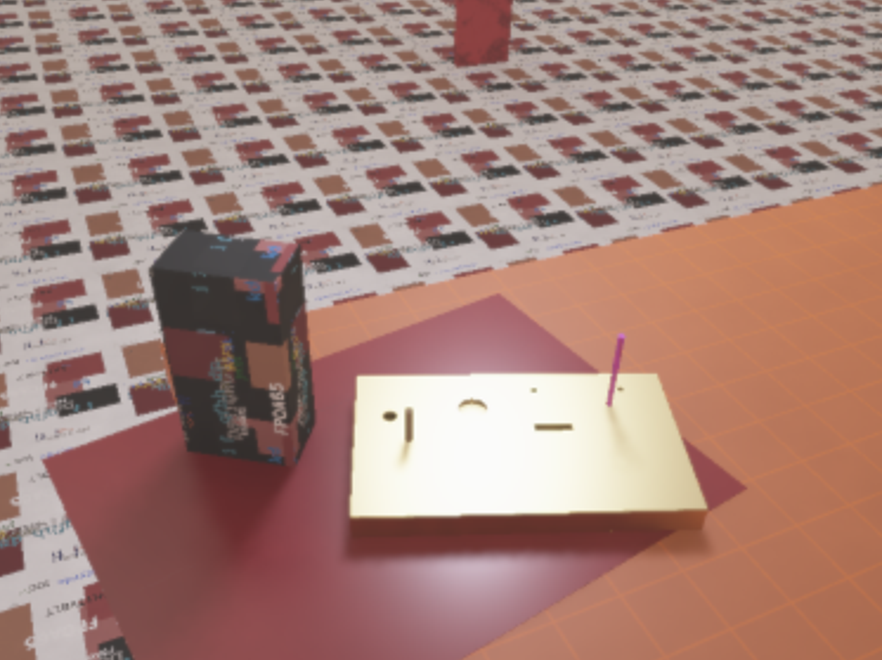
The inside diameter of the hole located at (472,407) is 18 millimetres.
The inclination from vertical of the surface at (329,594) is 90°.
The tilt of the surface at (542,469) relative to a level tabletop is 0°.
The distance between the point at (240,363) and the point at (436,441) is 120 millimetres.
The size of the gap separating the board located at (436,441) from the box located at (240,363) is 25 millimetres.
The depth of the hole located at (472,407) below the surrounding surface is 5 millimetres.
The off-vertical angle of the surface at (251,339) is 0°.
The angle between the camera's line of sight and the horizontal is 36°.
